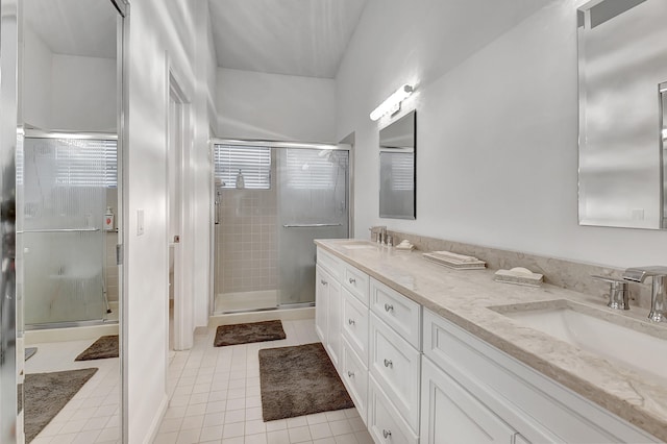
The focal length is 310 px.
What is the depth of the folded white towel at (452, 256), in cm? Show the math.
Edges: (433, 251), (477, 260)
Actual size ~ 22.1 cm
Apparent size = sqrt((477 - 433)**2 + (260 - 251)**2) = 45 px
Depth = focal length * actual size / apparent size = 310 * 22.1 / 45 = 152.2 cm
